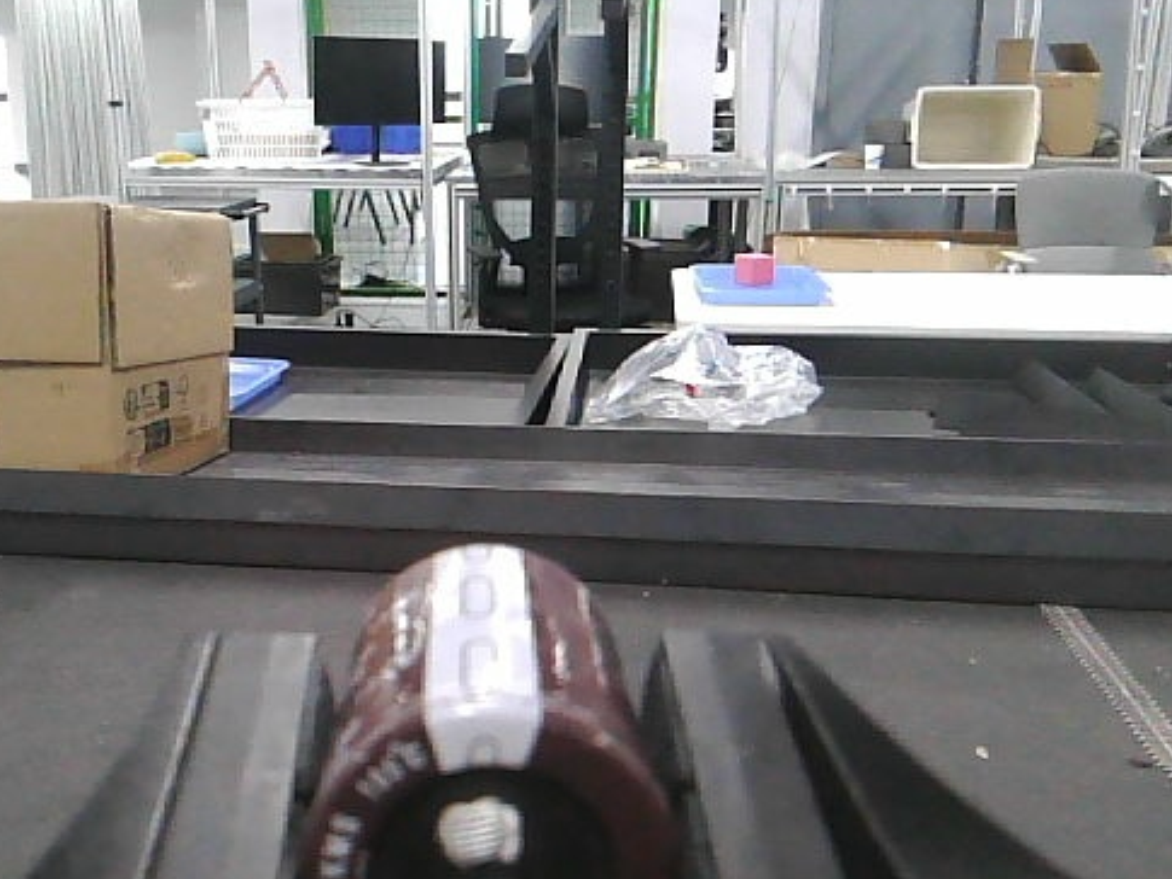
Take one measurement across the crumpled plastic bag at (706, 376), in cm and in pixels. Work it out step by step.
True size ≈ 26.6 cm
Endpoints: (611, 374), (818, 379)
Size in pixels = √((818 - 611)² + (379 - 374)²) = 207 px
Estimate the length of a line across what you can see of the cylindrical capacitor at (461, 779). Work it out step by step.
True size ≈ 2.5 cm
Endpoints: (322, 779), (656, 779)
Size in pixels = 656 - 322 = 334 px
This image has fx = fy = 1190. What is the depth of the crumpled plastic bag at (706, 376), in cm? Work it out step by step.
Depth = focal length × true size / size in pixels = 1190 × 26.6 / 207 = 152.9 cm
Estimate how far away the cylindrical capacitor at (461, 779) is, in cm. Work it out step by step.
Depth = focal length × true size / size in pixels = 1190 × 2.5 / 334 = 8.9 cm
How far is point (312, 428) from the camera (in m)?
1.21
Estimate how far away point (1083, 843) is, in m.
0.61
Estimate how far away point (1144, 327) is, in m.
1.81
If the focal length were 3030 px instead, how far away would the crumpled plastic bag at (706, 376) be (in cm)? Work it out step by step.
Depth = focal length × true size / size in pixels = 3030 × 26.6 / 207 = 389.4 cm
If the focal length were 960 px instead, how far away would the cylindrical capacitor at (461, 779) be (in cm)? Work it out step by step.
Depth = focal length × true size / size in pixels = 960 × 2.5 / 334 = 7.2 cm
